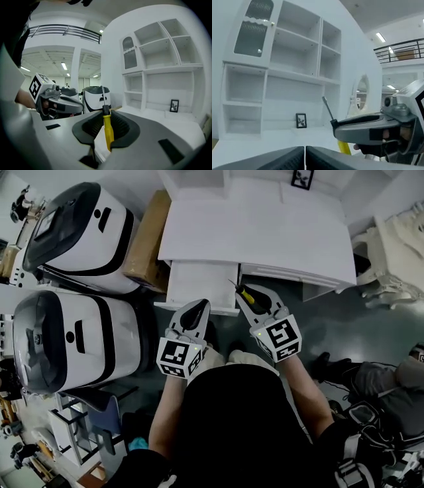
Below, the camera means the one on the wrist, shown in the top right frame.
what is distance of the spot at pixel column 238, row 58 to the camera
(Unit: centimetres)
Somewhere near 49.9cm.
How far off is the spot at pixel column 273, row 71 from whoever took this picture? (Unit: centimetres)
Close to 70.8cm.
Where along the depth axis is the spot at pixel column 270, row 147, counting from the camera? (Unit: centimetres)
Estimated at 49.7cm.
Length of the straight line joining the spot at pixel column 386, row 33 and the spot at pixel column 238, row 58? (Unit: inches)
Approximately 222.4in.
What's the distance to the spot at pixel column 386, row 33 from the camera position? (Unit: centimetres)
About 404.6cm.
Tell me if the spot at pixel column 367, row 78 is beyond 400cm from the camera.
No.
